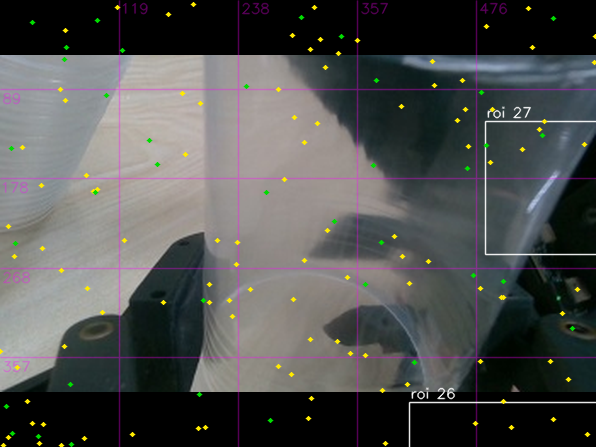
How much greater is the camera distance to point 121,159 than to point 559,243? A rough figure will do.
5 cm.
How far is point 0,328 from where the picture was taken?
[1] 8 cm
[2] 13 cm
[2] 13 cm
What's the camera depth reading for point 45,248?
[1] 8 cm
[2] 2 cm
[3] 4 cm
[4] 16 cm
[4] 16 cm
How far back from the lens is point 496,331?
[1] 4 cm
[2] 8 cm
[2] 8 cm
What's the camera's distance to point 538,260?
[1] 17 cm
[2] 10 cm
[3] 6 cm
[1] 17 cm
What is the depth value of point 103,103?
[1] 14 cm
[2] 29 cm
[1] 14 cm
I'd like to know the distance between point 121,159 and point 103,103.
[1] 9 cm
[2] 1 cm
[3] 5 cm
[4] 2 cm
[1] 9 cm
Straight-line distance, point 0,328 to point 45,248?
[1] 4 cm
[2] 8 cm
[1] 4 cm
